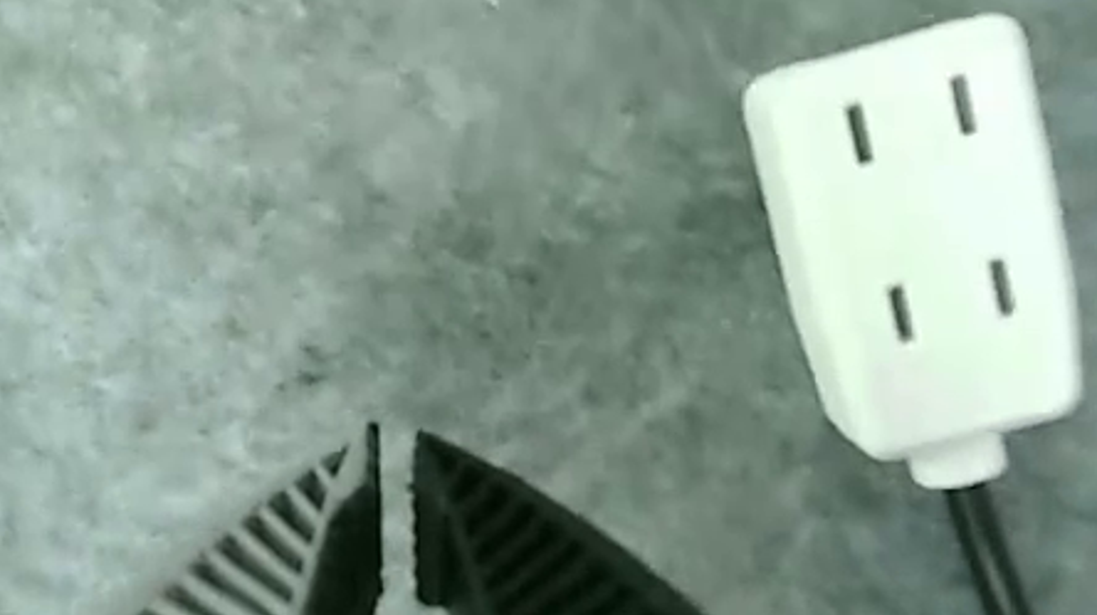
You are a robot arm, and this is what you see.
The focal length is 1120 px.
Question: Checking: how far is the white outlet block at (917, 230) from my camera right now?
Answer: about 119 mm

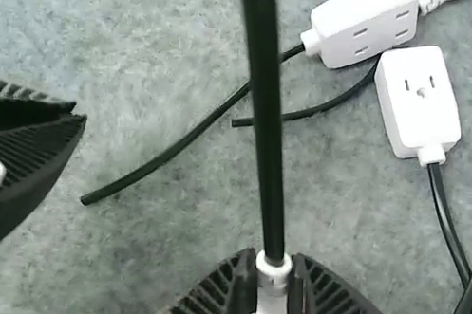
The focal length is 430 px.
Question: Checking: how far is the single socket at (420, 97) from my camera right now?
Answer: about 203 mm

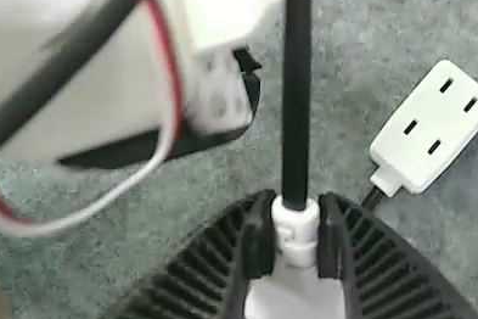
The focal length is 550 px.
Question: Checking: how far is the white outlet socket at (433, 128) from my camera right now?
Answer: about 224 mm

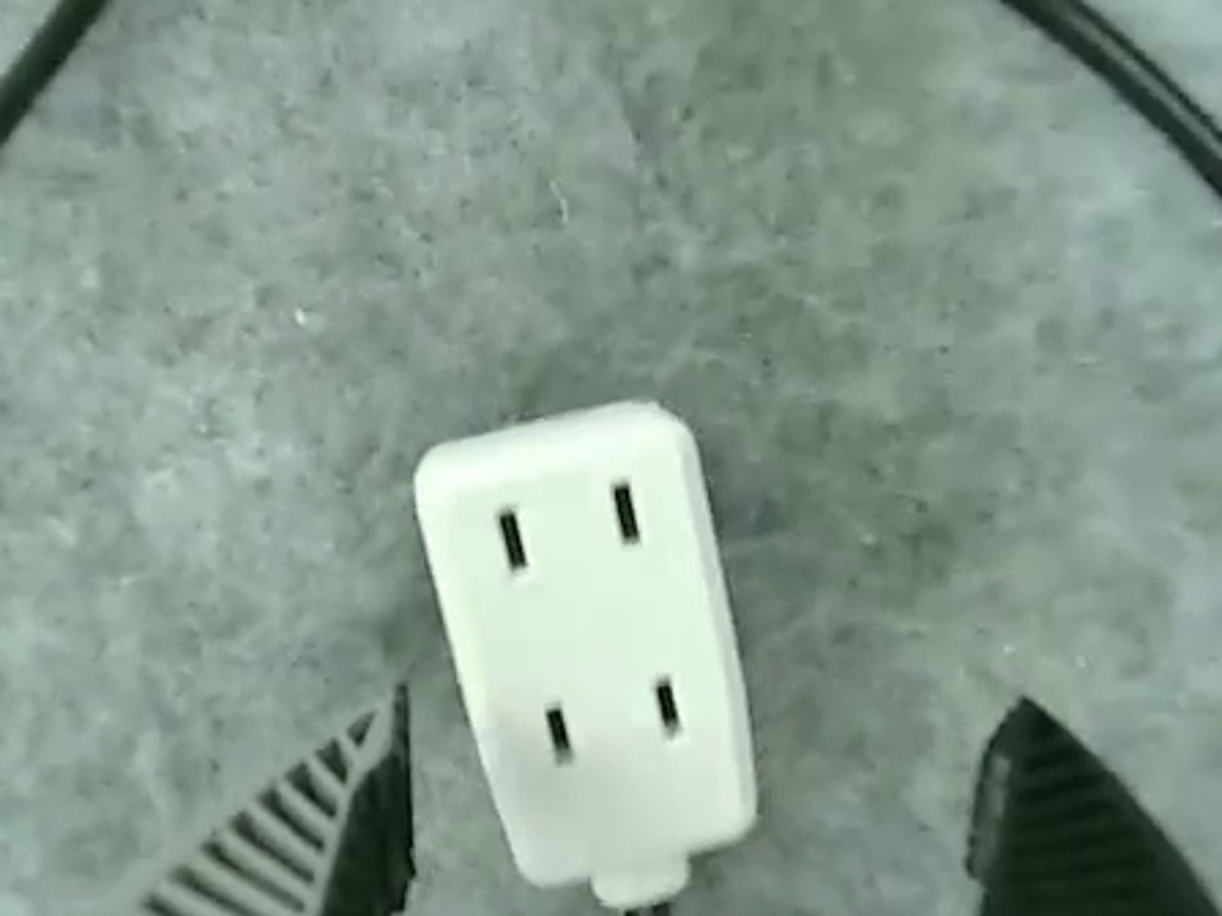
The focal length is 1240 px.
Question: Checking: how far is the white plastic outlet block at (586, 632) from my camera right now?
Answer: about 121 mm

